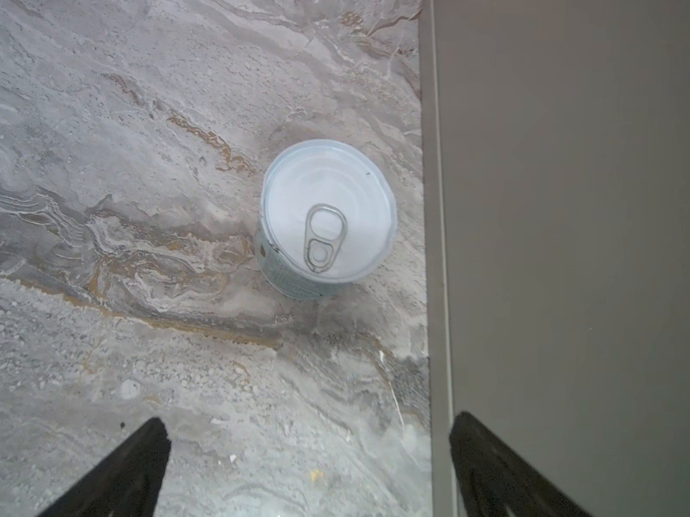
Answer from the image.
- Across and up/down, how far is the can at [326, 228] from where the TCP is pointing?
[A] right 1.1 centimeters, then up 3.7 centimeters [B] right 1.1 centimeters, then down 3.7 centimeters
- A
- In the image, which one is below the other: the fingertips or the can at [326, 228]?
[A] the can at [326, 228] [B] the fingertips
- B
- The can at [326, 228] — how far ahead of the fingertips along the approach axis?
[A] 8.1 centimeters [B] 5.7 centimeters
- A
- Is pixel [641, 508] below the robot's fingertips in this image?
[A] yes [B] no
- A
